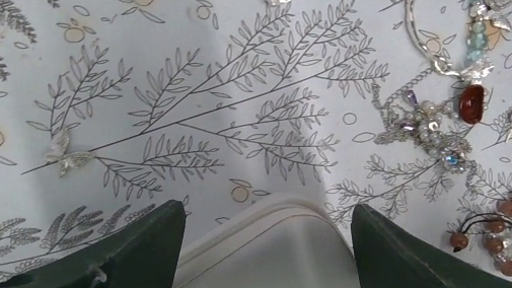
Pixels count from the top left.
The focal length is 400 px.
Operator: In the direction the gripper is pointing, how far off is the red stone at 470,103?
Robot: Approx. 2.4 in.
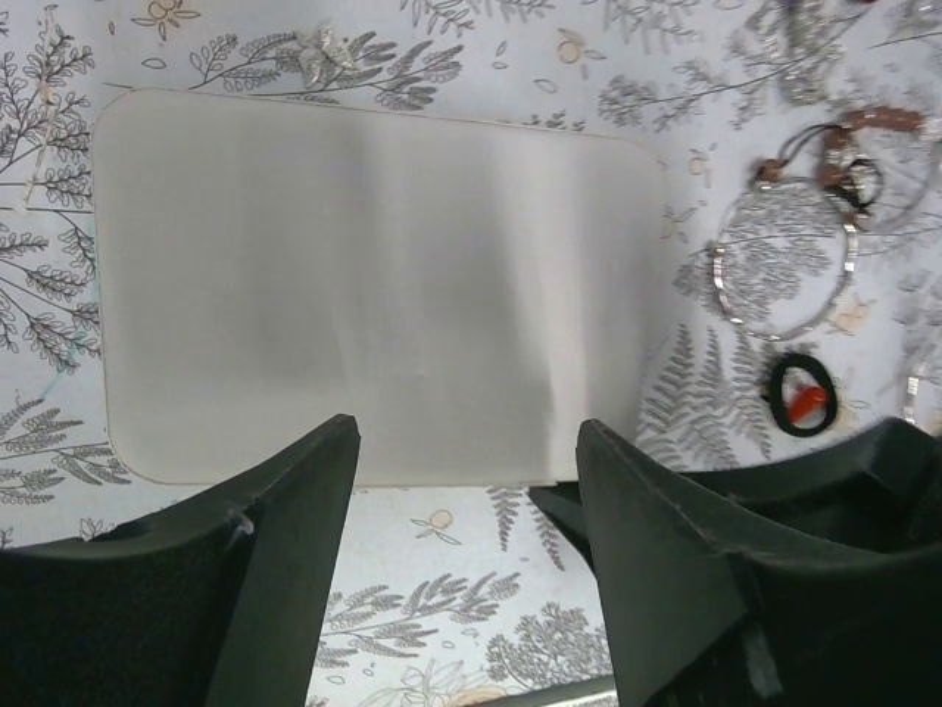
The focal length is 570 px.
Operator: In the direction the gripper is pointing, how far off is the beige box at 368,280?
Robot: Approx. 1.5 in.
